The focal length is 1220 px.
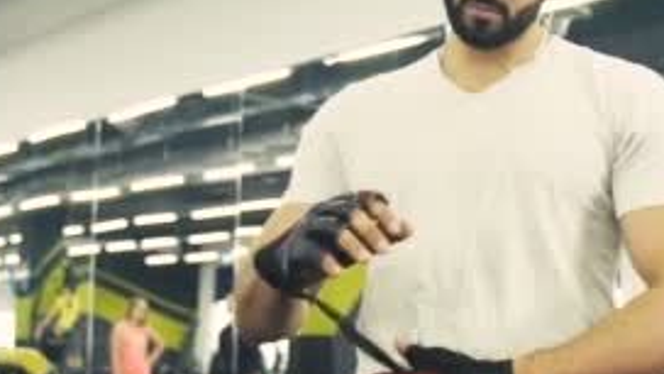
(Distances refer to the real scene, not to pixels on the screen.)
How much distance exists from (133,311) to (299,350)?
55.5 inches

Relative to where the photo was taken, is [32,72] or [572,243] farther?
[32,72]

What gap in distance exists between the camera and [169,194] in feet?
19.2

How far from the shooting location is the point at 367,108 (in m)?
1.16

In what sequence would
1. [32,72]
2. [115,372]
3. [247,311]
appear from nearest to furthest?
[247,311], [115,372], [32,72]

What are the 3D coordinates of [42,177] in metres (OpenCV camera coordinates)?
(-1.60, -0.06, 6.94)

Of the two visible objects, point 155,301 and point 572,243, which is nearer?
point 572,243

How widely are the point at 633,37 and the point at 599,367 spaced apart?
2946 mm

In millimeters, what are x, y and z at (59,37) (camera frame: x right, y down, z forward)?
(-1531, -844, 7031)

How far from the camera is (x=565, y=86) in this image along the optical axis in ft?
3.49

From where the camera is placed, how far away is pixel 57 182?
681 cm

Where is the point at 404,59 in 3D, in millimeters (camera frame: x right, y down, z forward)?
(268, -472, 4515)

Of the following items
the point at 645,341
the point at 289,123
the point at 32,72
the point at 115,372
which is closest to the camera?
the point at 645,341

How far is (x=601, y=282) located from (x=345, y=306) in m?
3.01

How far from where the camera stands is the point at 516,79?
42.4 inches

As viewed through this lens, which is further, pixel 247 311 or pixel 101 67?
pixel 101 67

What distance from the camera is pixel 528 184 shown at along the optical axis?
1.02m

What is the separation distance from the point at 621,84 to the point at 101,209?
5.51 metres

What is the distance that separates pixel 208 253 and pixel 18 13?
2.79m

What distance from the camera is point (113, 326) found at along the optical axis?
6.16 m

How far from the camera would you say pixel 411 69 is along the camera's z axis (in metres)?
1.17

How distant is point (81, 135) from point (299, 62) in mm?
1915

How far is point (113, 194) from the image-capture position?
20.6 feet
